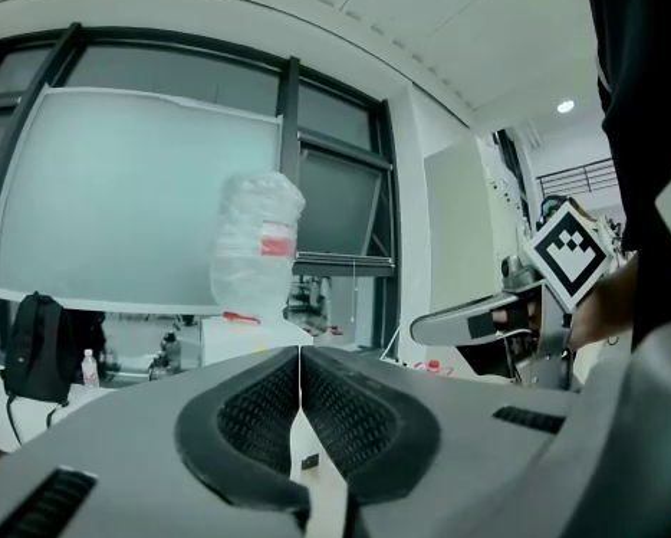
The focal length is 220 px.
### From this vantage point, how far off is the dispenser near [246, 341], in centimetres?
I'd estimate 55.8 cm.

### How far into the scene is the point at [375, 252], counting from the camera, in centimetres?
About 176.6 cm.

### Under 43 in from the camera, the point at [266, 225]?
Yes

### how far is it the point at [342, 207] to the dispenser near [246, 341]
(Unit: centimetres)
I'd say 124.5 cm.

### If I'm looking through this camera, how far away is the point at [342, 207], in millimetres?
The point at [342, 207] sits about 1571 mm away.

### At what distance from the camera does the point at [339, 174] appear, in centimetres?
Close to 154.4 cm.

